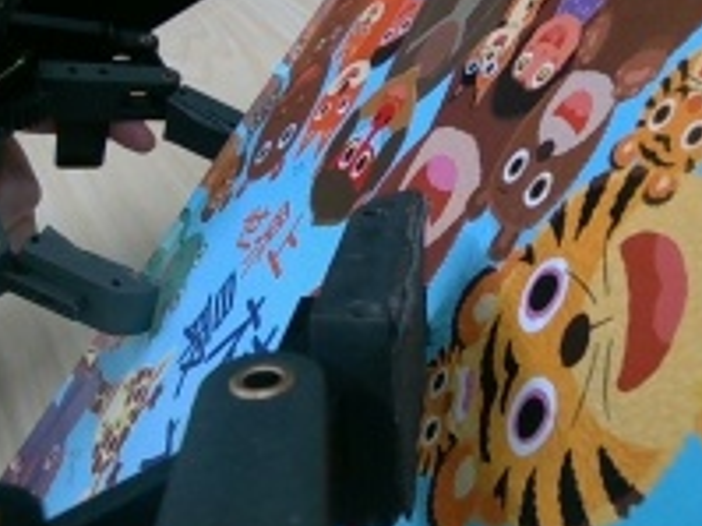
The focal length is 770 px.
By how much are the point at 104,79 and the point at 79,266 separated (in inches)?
3.29

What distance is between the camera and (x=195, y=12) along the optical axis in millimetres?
537

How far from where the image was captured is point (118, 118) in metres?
0.301

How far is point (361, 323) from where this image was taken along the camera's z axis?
0.265 ft

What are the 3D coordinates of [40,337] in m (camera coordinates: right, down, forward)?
(-0.142, 0.034, 0.385)

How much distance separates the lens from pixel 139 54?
1.071 feet

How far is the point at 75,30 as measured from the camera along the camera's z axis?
0.312 m

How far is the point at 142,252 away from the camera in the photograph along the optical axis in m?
0.403

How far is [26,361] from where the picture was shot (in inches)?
14.89

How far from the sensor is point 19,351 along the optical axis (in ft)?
1.262

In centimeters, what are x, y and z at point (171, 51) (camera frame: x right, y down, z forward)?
(-11.5, -13.8, 51.2)

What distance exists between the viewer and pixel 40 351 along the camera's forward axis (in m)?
0.379

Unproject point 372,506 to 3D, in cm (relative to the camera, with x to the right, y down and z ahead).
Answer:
(0.3, 2.6, 8.6)
